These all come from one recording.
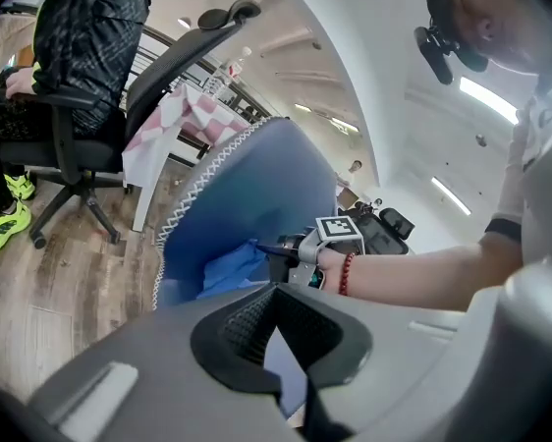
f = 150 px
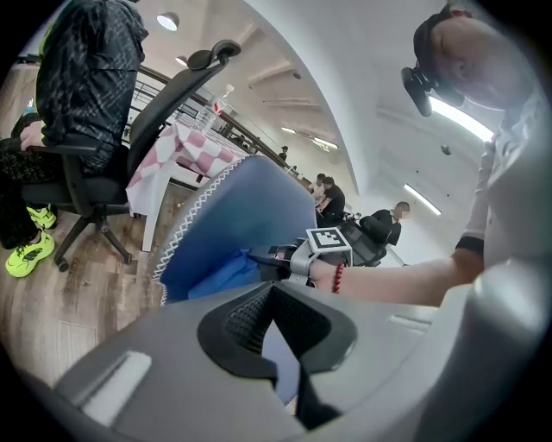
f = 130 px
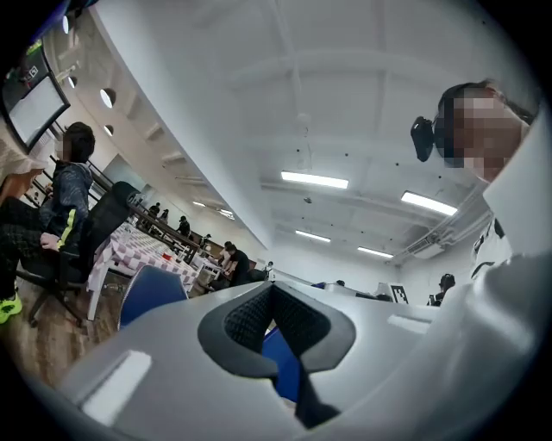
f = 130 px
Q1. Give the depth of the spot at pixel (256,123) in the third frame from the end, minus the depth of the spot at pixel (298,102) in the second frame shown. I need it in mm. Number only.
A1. -3309

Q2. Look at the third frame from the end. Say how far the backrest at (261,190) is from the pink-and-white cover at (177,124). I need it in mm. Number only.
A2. 439

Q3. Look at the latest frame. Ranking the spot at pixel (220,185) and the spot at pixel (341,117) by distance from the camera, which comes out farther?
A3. spot at pixel (220,185)

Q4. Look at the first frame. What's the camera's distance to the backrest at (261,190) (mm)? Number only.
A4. 237

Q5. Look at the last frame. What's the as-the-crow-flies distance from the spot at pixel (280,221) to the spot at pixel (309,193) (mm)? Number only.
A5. 2206

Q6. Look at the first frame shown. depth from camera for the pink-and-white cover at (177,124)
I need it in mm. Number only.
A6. 389

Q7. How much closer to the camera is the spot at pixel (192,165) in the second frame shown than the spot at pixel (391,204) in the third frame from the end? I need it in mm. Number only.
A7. 3376

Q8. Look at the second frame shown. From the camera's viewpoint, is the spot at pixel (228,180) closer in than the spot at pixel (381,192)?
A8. Yes.

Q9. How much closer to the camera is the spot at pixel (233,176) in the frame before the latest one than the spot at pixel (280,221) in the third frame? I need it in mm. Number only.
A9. 5177

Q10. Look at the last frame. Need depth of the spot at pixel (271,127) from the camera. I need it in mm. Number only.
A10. 2435

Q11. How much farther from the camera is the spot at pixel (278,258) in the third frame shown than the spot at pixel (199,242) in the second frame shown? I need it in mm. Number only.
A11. 5088

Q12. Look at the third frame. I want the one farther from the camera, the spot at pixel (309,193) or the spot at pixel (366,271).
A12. spot at pixel (366,271)

